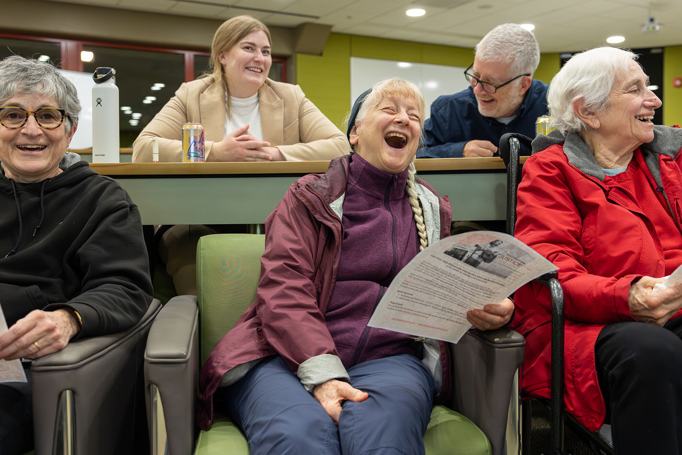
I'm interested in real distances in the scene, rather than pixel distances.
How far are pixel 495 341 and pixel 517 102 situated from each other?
65.7 inches

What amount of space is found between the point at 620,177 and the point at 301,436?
3.88ft

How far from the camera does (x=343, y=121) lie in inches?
75.6

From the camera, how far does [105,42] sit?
7.19 m

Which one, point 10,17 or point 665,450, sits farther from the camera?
point 10,17

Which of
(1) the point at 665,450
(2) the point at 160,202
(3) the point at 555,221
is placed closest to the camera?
(1) the point at 665,450

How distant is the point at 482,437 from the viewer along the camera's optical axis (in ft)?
4.12

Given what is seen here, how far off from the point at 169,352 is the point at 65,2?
698cm

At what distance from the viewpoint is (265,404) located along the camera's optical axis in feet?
3.95

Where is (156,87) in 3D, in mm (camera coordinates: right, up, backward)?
(-2587, 1963, -7809)

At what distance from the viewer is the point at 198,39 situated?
7.53 metres

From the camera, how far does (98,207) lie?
58.3 inches

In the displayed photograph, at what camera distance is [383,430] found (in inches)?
44.8

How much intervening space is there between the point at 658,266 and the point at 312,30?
7.01m

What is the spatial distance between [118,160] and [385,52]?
732 centimetres

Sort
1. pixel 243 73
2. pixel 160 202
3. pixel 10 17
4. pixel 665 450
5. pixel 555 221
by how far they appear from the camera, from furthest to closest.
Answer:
pixel 10 17 → pixel 243 73 → pixel 160 202 → pixel 555 221 → pixel 665 450

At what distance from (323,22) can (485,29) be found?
240cm

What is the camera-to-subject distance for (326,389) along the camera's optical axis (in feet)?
4.03

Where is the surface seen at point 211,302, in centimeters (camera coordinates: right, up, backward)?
(-37, -21, -158)

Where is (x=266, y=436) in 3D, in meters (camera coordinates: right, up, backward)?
(-0.15, -0.42, -1.13)

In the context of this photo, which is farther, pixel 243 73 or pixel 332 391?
pixel 243 73

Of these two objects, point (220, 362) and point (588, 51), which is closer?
point (220, 362)

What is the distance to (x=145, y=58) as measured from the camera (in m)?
7.59
